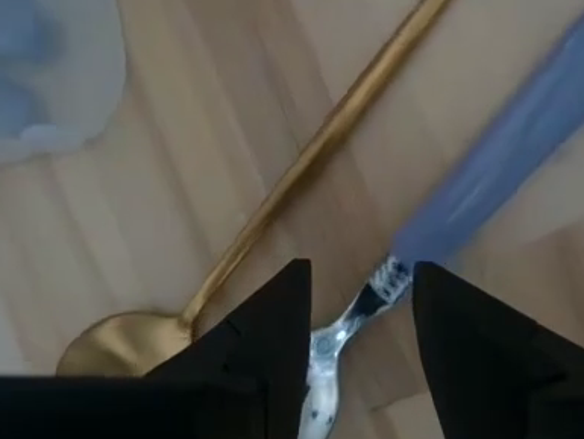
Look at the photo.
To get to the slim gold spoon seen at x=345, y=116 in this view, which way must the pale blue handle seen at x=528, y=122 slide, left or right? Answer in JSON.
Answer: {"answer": "left"}
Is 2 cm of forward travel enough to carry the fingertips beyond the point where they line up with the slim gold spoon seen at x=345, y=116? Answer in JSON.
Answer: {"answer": false}
